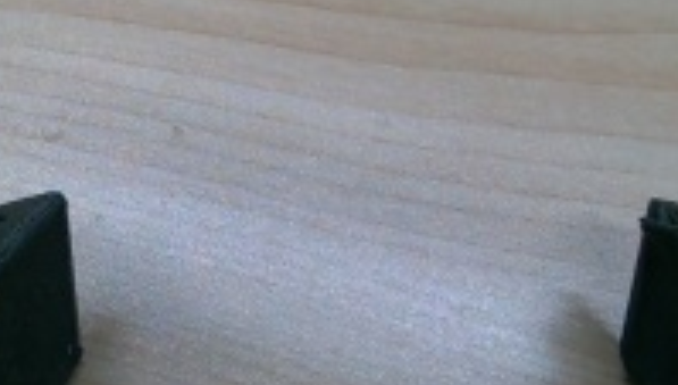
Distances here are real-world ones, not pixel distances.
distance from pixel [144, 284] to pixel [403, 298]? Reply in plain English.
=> I'd say 0.037 meters.
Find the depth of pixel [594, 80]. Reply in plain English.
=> 0.129 meters, roughly.
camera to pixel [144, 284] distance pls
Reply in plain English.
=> Estimated at 0.105 meters.
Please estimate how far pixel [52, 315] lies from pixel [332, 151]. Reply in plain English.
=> Roughly 0.053 meters.
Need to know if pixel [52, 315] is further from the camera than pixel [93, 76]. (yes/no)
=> No.
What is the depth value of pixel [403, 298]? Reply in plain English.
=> The depth is 0.107 meters.
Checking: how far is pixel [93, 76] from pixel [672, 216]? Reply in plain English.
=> Around 0.090 meters.
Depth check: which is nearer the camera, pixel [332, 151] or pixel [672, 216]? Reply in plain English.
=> Pixel [672, 216] is closer.
